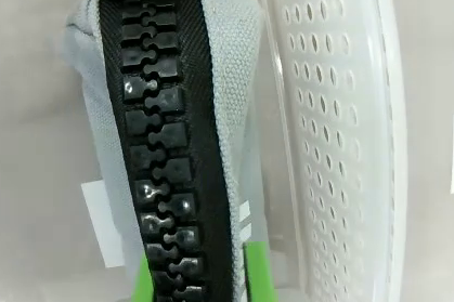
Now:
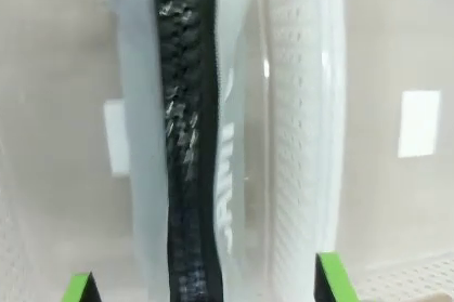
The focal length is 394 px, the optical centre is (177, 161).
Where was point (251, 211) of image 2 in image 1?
[283, 284]
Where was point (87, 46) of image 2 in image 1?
[50, 111]
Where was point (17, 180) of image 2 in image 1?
out of view
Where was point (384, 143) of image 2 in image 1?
[435, 180]
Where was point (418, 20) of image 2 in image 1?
out of view
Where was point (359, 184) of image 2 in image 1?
[408, 233]
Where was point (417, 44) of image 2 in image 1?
out of view
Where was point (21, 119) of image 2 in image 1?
out of view
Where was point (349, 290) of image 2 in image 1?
on the gripper
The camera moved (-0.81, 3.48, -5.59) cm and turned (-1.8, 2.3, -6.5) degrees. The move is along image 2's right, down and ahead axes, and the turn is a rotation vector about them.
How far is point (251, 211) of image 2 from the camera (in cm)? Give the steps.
Same point in image 1: (283, 284)
Lens distortion: too large to triangulate
Estimated depth ~ 27.6 cm
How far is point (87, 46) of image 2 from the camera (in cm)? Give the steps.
Same point in image 1: (50, 111)
Lens distortion: too large to triangulate
Estimated depth ~ 23.2 cm
